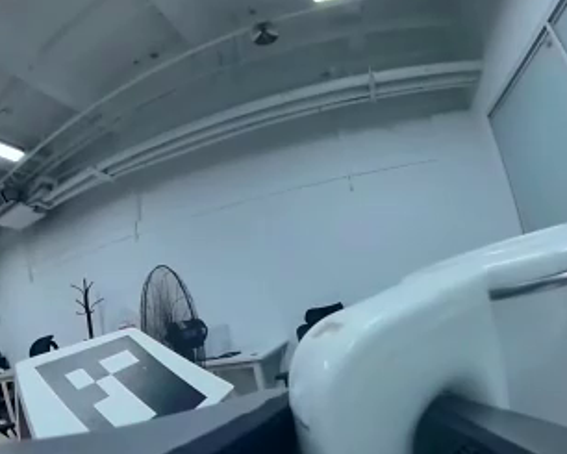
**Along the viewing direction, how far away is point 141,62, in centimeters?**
about 273.1 cm

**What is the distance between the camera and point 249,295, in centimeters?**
about 254.1 cm

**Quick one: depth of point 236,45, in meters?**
about 2.444 m

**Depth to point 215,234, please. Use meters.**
about 2.781 m

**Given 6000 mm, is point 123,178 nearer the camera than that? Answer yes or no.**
yes

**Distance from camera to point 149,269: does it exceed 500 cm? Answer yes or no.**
no

